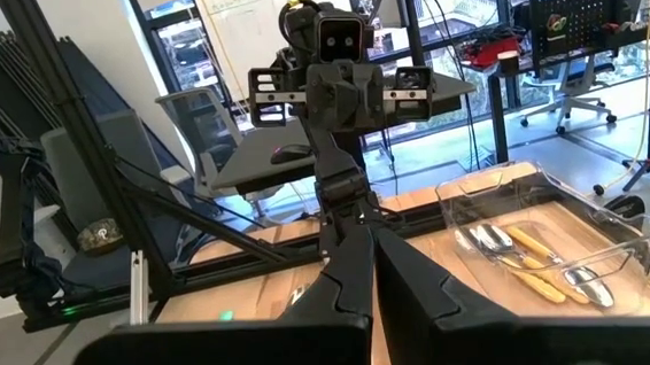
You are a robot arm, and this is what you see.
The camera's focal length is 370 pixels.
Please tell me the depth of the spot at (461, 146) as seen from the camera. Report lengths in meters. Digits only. 3.19
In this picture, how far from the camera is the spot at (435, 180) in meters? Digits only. 2.72
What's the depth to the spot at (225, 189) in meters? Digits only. 1.16
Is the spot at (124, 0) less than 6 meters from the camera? Yes
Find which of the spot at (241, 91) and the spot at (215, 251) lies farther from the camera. spot at (241, 91)
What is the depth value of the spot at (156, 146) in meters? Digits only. 3.04
